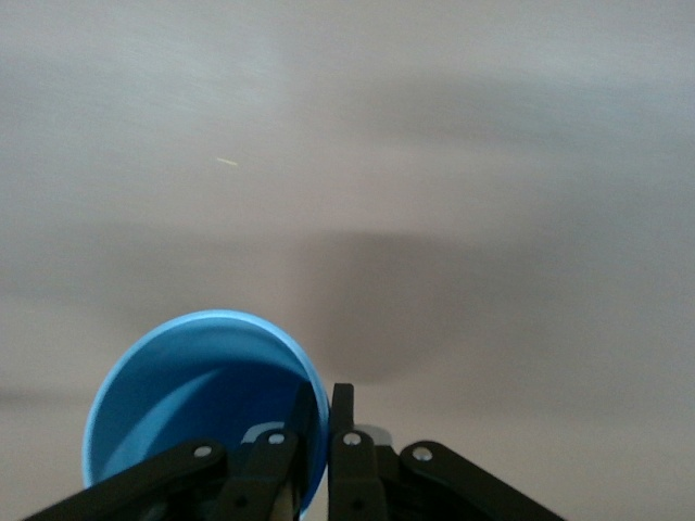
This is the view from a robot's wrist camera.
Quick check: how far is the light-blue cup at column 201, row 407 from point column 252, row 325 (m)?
0.068
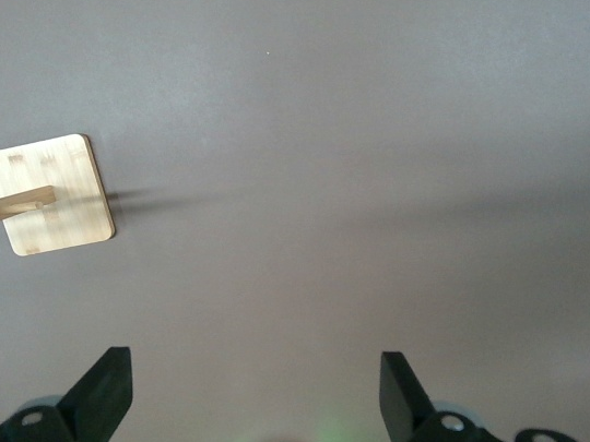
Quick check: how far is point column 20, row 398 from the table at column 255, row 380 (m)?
0.405
